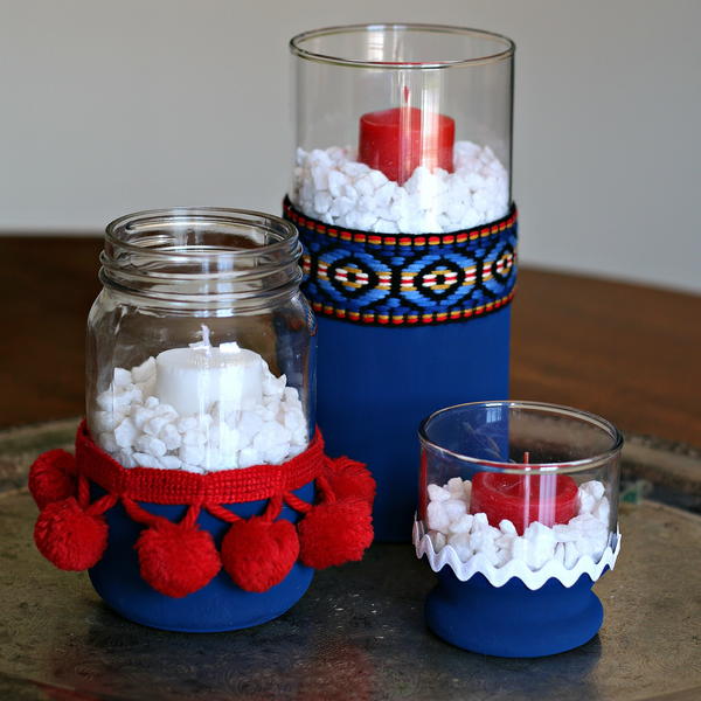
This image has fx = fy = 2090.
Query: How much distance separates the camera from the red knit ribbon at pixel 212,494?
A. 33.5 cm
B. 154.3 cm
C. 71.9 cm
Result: C
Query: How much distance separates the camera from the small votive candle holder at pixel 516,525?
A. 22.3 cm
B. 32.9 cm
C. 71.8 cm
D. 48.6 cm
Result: C
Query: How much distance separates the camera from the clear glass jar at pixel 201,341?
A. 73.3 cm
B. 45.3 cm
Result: A
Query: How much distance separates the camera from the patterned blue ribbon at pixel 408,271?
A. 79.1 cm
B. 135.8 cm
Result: A
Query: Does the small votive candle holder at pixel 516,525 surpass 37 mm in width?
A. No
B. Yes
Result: B
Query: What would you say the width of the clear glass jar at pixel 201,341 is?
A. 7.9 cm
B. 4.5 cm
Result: A
